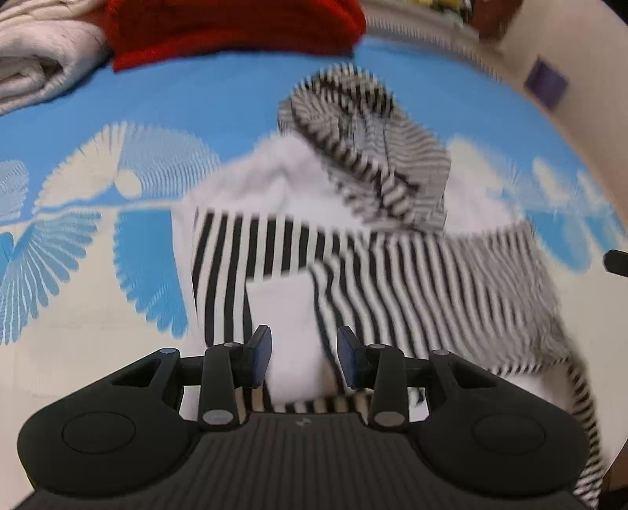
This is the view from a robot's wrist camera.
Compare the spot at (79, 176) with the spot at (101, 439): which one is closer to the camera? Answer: the spot at (101, 439)
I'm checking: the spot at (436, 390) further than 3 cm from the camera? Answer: yes
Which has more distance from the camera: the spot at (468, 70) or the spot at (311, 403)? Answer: the spot at (468, 70)
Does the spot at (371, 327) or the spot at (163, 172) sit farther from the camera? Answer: the spot at (163, 172)
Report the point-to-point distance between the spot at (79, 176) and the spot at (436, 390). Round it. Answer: 43 cm
